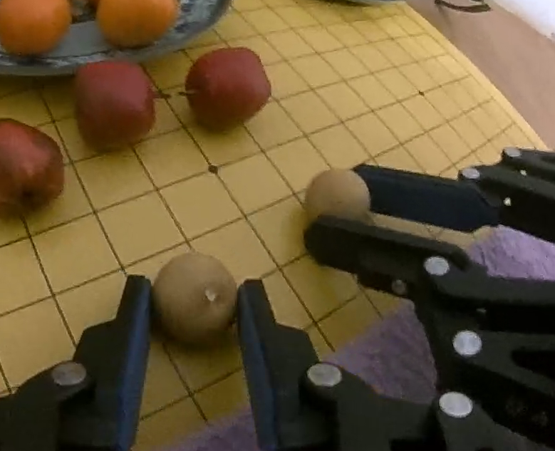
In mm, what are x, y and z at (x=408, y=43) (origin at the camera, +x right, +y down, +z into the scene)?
(91, -116, 263)

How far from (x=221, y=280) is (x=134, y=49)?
0.368 ft

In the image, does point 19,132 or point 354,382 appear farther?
point 19,132

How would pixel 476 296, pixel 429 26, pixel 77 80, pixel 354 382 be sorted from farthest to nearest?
pixel 429 26, pixel 77 80, pixel 476 296, pixel 354 382

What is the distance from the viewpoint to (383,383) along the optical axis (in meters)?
0.135

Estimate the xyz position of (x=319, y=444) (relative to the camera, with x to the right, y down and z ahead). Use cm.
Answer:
(0.9, 3.9, 7.1)

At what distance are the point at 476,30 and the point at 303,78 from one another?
23.0 cm

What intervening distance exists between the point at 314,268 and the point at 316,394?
0.256 ft

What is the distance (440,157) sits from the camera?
21.1 centimetres

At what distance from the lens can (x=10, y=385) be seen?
0.100 meters

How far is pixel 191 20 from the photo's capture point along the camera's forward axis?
0.186 meters

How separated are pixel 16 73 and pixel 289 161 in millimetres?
112

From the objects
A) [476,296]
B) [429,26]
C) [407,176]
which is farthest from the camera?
[429,26]

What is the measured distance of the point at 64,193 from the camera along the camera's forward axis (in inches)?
5.32

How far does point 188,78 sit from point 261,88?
0.028m

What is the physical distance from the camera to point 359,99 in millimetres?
211

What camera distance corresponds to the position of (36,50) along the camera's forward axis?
0.472 feet

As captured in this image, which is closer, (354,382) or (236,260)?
(354,382)

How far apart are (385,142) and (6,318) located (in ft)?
0.571

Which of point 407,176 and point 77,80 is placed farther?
point 407,176

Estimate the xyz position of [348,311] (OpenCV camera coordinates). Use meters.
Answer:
(0.025, 0.030, 0.150)

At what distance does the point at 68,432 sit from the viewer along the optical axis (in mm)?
65

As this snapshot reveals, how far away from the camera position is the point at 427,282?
4.48 inches
